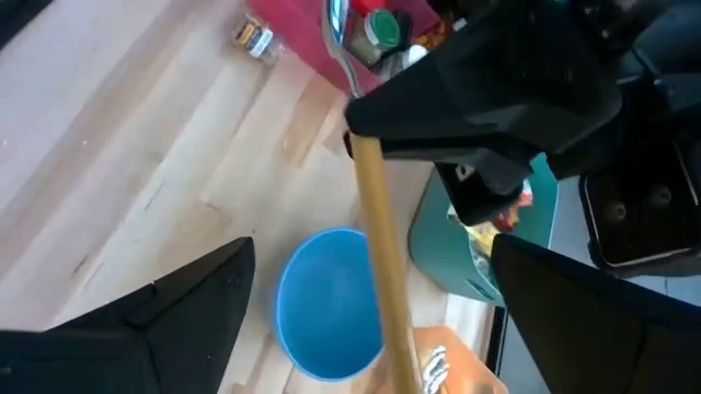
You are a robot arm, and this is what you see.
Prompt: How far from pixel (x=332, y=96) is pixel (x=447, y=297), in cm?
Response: Approx. 35.5 cm

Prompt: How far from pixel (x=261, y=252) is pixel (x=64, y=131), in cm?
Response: Approx. 20.6 cm

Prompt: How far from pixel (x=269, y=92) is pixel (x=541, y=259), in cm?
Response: Approx. 39.0 cm

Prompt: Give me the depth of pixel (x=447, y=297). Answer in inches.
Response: Approx. 22.3 in

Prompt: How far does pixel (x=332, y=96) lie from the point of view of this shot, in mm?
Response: Approx. 481 mm

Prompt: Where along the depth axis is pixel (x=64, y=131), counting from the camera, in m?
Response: Approx. 0.297 m

